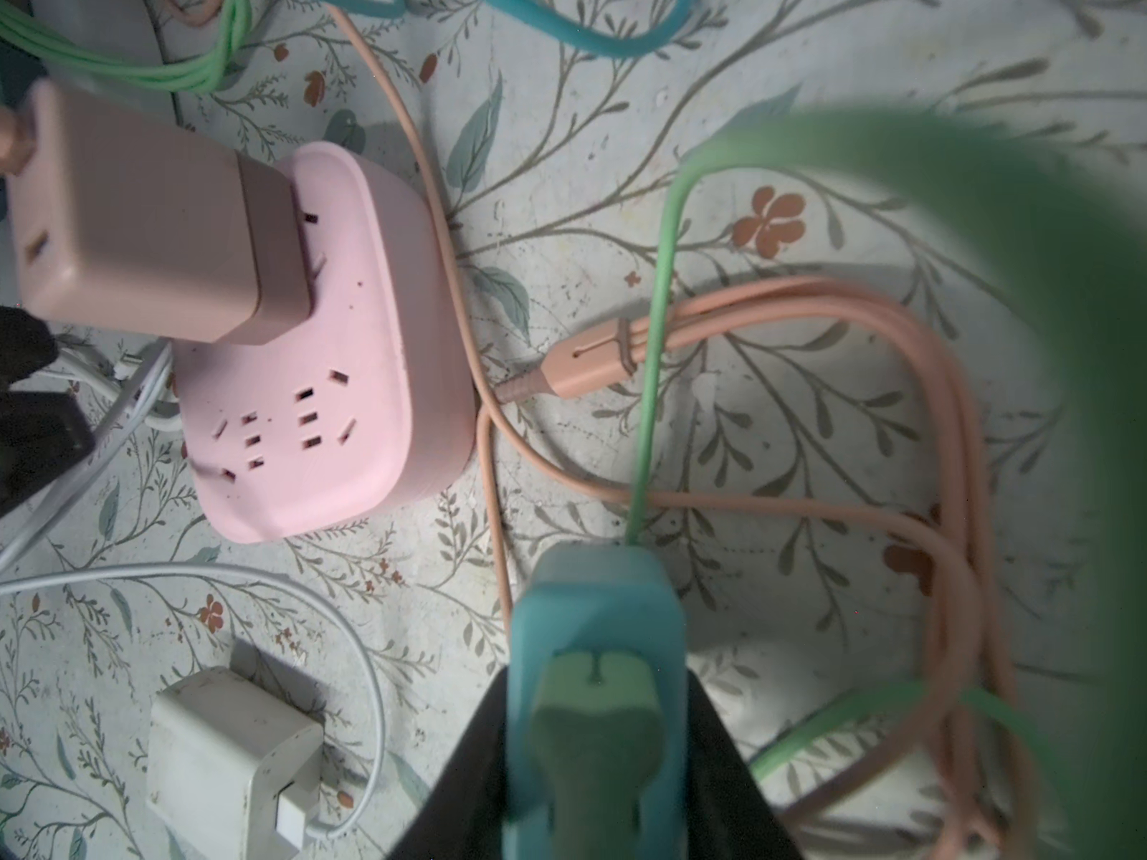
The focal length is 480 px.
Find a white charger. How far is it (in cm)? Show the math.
Position in the image: (234, 744)
Edge pixels: (148, 758), (318, 772)
Apparent size = sqrt((318 - 148)**2 + (772 - 758)**2) = 171 px
True size ~ 6.2 cm
Distance = focal length * true size / apparent size = 480 * 6.2 / 171 = 17.4 cm
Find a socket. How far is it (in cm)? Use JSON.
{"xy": [330, 419], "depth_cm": 13.0}
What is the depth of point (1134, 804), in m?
0.09
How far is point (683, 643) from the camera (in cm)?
6.9
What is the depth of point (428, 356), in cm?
12.7
